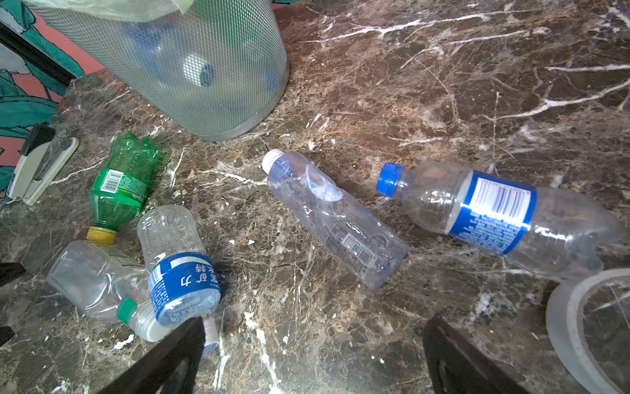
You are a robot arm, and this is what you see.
- If a cord tied at the lens exactly reached the blue-labelled bottle at [355, 235], would it be too short for the green bottle at [123, 181]?
- Yes.
- If the camera's view of one object were obstructed by the other after lining them up, which would be getting obstructed, the green bottle at [123, 181] or the blue-labelled bottle at [355, 235]?
- The green bottle.
- After the wrist spins the camera half a turn around its viewing axis, where would the blue-capped bottle at [543, 226] be relative to the green bottle at [123, 181]: left or right?
- Left.
- Moving the blue-capped bottle at [543, 226] away from the photo's centre by pulling: which side is the puller on, left or right?
- Right.
- From the camera's view, the space between the green bottle at [123, 181] and the blue-labelled bottle at [355, 235] lies on which side of the green bottle at [123, 181], left or right?
- Right.
